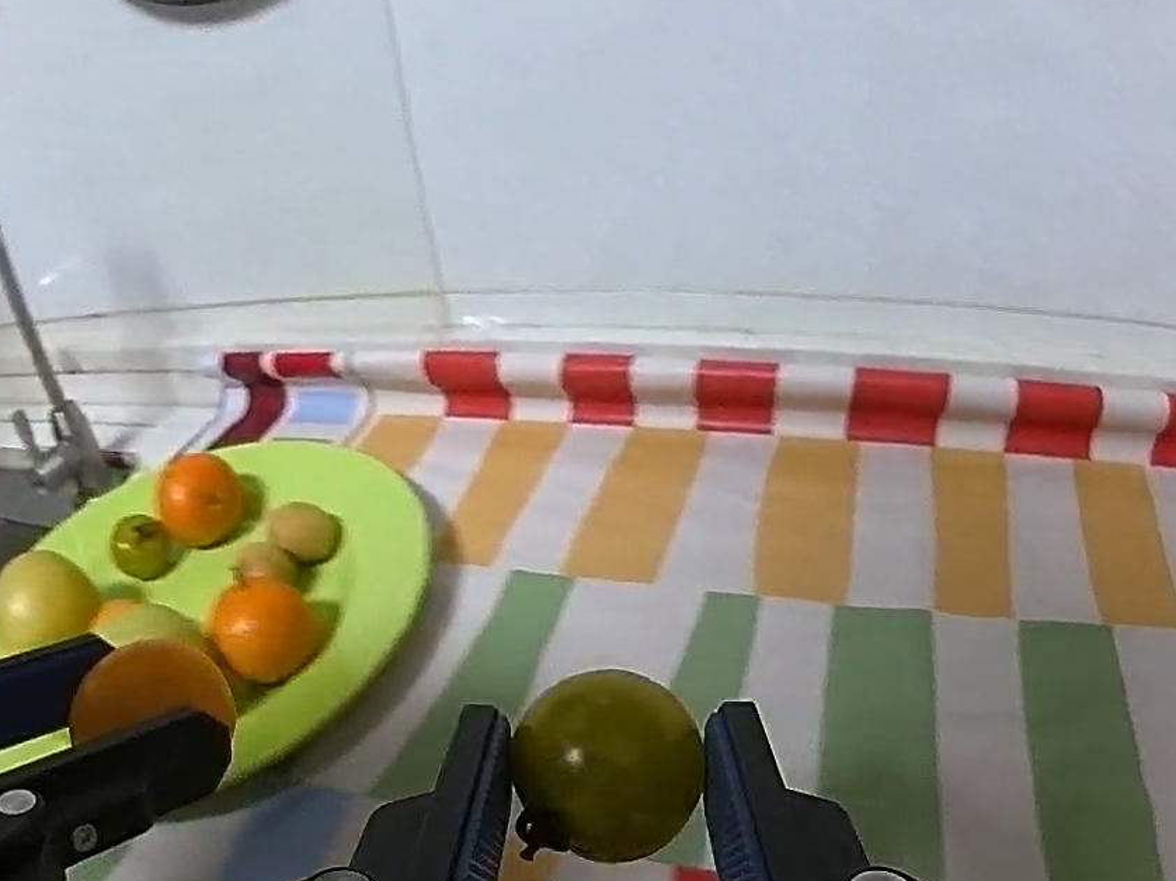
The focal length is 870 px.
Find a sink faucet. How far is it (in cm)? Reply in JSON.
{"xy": [75, 463], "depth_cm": 44.1}
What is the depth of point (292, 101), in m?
0.387
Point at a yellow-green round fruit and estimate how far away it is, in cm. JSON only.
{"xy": [605, 761], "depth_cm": 11.3}
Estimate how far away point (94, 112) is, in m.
0.415
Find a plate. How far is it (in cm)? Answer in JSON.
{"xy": [371, 584], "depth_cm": 32.6}
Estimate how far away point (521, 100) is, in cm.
36.2
